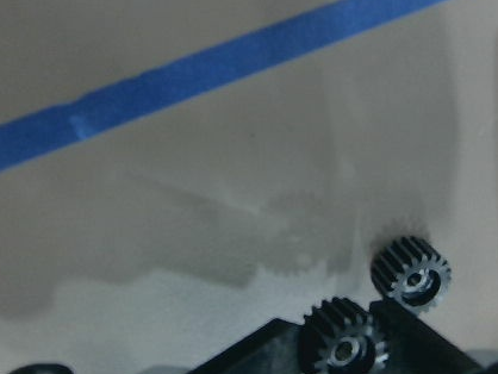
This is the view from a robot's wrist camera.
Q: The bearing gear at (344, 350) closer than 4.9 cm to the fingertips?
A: Yes
